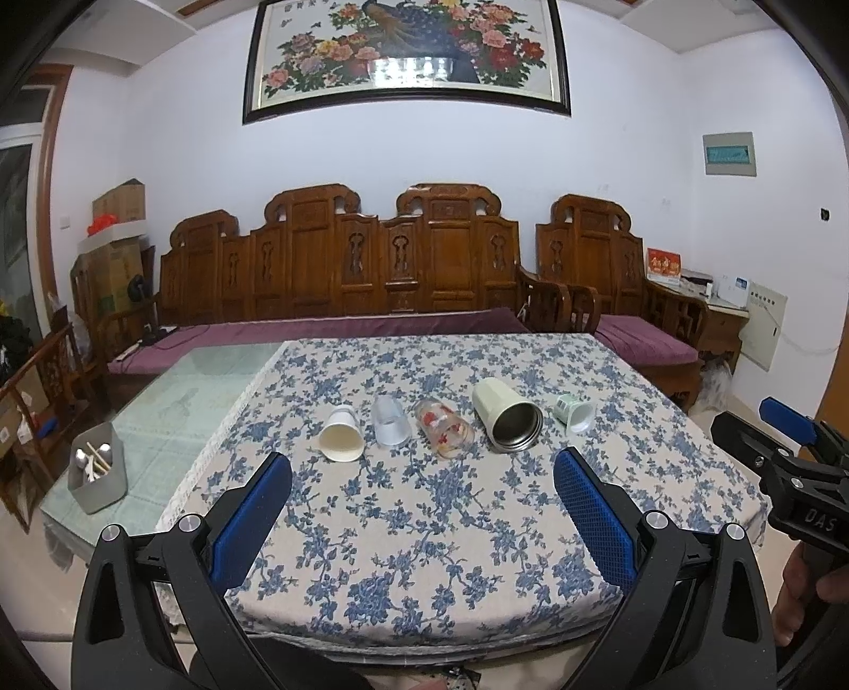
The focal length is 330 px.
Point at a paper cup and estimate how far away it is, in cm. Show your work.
Pixel: (343, 436)
Endpoints: (332, 410), (346, 462)
Size in the image = √((346 - 332)² + (462 - 410)²) = 54 px
True size ≈ 8.5 cm
Depth = focal length × true size / size in the image = 330 × 8.5 / 54 = 51.9 cm
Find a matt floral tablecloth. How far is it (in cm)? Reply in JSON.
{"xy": [425, 510], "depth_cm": 39.7}
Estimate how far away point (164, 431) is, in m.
0.521
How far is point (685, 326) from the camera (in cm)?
122.3
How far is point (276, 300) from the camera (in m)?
1.568
